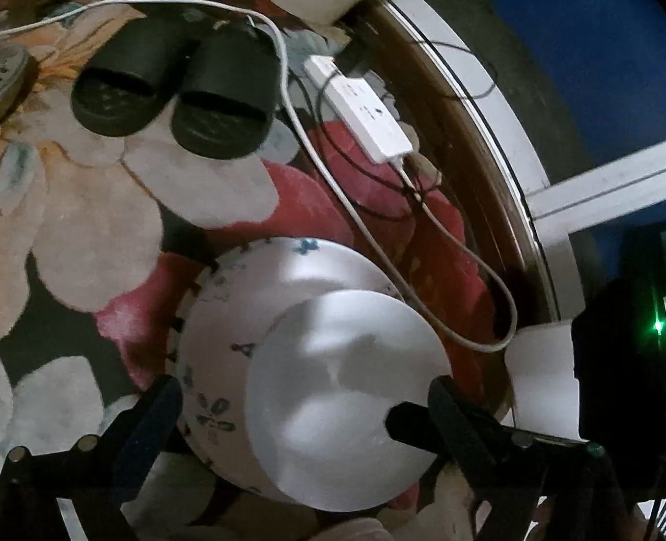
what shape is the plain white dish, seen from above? round
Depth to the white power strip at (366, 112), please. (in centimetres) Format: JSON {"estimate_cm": 36.2}
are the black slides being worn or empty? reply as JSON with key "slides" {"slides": "empty"}
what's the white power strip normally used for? It supplies mains power to several plugged-in devices.
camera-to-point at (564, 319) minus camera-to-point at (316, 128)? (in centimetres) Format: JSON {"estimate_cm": 10.4}
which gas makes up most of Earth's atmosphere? nitrogen
